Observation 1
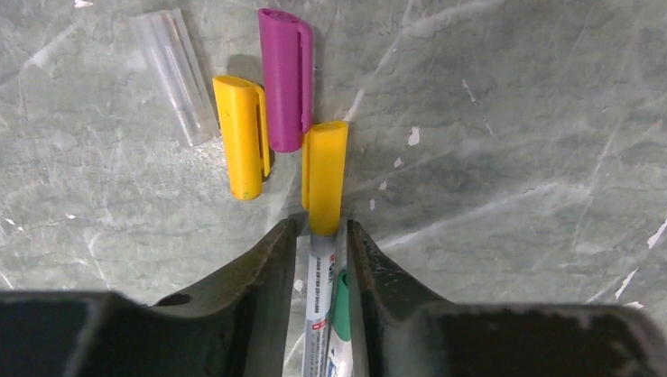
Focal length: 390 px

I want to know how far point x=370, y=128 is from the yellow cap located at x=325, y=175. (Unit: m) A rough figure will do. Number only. 0.02
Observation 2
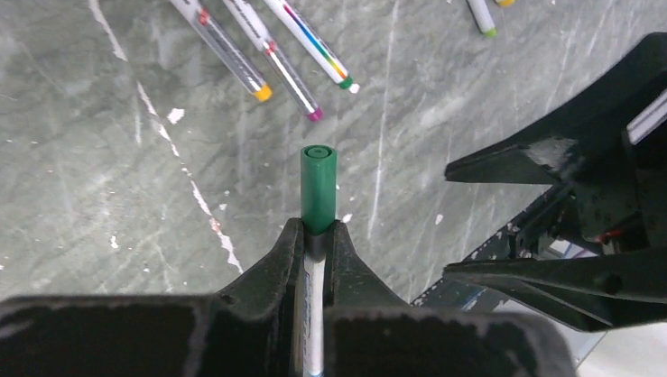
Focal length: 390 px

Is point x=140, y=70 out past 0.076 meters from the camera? Yes.
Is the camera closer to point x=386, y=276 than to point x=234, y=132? No.
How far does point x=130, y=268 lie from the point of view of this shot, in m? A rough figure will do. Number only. 0.21
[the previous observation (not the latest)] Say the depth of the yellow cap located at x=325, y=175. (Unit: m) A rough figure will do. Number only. 0.13
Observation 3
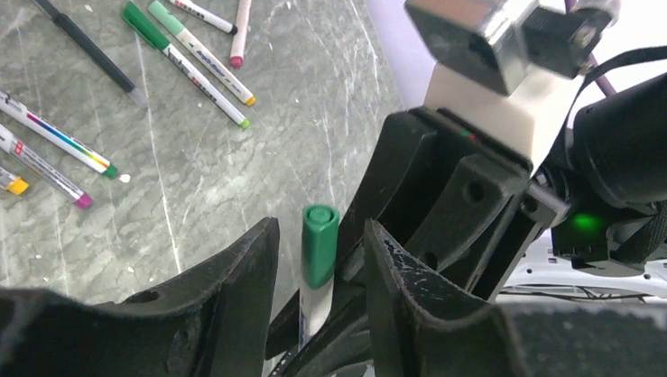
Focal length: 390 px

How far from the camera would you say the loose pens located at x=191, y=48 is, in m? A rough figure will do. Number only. 0.35
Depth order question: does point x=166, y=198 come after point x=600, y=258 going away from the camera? Yes.
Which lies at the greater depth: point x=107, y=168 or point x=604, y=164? point x=107, y=168
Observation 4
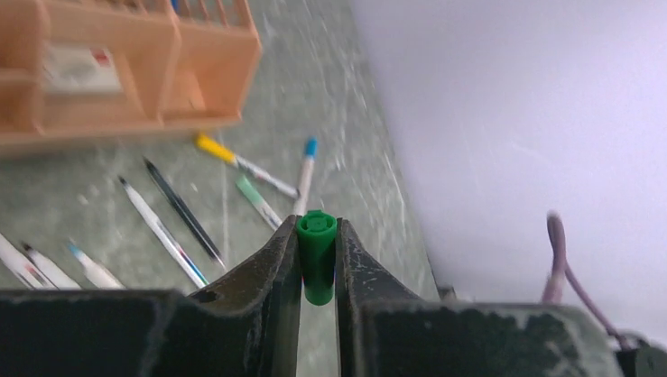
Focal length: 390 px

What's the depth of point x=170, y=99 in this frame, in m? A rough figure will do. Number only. 0.35
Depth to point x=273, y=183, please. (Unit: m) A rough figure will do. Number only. 0.43
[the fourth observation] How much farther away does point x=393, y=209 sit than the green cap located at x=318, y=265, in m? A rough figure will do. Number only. 0.54
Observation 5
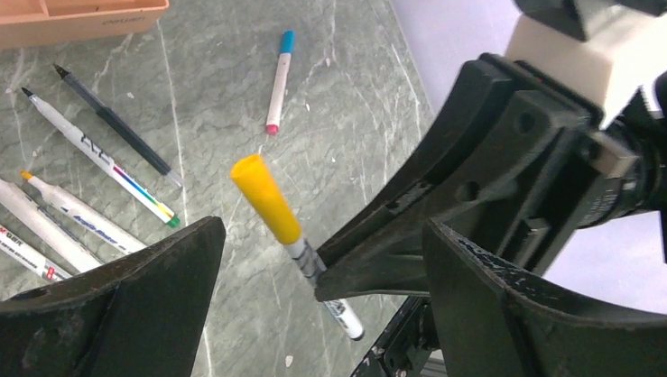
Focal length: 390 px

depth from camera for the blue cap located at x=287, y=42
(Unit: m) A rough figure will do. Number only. 0.42
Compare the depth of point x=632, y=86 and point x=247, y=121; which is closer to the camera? point x=632, y=86
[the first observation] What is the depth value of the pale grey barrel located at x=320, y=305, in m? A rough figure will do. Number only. 0.16
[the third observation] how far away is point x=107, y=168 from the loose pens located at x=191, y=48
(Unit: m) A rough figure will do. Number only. 0.14
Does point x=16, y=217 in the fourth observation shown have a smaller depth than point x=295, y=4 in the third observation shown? Yes.
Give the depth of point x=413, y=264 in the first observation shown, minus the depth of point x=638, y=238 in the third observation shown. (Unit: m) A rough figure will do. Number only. -0.07
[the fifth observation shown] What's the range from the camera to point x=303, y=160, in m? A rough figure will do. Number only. 0.42
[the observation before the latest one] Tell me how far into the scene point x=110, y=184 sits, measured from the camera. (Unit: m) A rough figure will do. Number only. 0.29
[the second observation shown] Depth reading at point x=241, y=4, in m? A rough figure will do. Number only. 0.19
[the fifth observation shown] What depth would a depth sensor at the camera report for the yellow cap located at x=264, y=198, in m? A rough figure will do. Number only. 0.14
